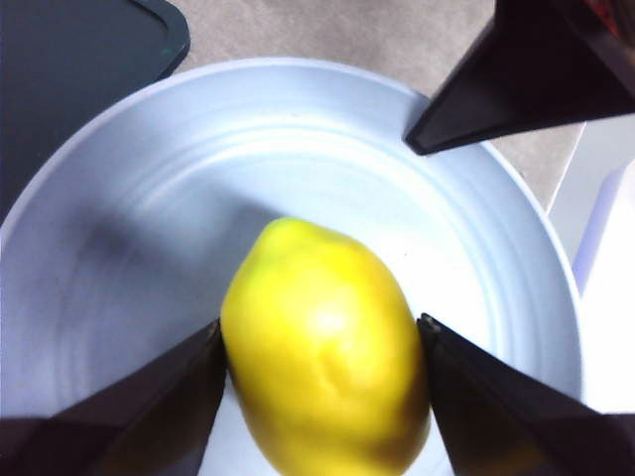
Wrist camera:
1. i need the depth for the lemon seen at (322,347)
10.2cm
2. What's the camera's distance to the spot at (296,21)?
30.3cm
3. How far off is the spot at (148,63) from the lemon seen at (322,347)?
24.0cm
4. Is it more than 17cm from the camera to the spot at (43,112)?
Yes
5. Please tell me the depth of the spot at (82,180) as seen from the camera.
17.4cm
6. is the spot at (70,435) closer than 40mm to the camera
No
